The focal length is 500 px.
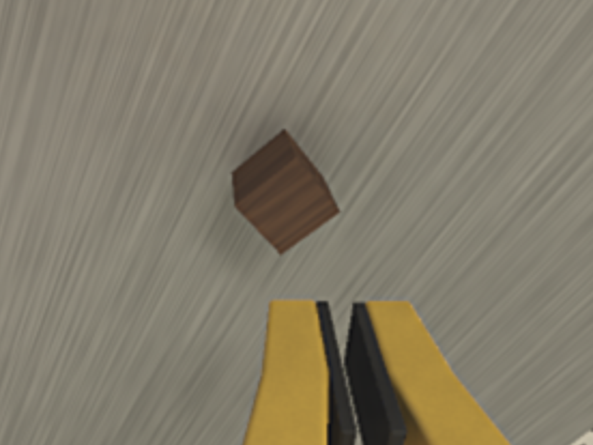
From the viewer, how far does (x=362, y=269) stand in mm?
189

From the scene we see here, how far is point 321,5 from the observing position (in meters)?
0.146

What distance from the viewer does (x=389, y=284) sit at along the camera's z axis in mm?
195

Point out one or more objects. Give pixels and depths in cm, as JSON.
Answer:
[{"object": "block", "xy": [282, 192], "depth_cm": 14.2}]

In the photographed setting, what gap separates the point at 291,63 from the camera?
0.497 feet

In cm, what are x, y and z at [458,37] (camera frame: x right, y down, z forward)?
(4.5, -5.1, 15.6)

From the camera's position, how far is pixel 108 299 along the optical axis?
179mm

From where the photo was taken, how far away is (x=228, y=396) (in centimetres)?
21.2

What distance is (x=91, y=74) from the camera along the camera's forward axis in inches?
5.66

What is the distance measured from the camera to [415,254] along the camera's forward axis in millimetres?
190
